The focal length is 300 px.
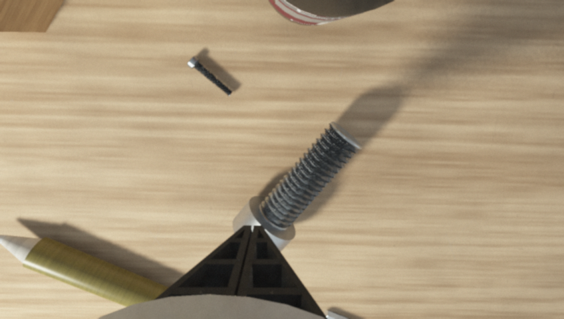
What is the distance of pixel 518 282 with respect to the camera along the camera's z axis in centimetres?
19.8

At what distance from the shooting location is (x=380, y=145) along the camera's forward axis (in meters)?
0.161

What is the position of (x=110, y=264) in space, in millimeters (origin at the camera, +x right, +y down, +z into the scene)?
(-106, 64, 184)

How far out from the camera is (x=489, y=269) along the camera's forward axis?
194mm

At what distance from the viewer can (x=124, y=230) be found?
180 mm

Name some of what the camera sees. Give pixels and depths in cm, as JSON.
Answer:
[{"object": "bolt", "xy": [299, 186], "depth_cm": 14.3}, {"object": "marker", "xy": [82, 270], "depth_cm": 17.2}]

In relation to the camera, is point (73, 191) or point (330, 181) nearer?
point (330, 181)

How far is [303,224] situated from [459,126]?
0.101m

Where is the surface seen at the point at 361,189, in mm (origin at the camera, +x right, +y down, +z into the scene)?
(45, 17, 171)

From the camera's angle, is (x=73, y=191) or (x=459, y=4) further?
(x=73, y=191)

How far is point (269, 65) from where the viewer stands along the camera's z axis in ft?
0.474

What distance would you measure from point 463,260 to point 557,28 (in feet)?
0.447

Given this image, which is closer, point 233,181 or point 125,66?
point 125,66

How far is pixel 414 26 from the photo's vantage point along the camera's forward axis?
0.138 meters

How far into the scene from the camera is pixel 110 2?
0.134 metres

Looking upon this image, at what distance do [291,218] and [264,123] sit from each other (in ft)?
0.166

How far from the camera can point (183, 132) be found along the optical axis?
0.157 metres

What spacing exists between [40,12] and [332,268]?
20.0cm
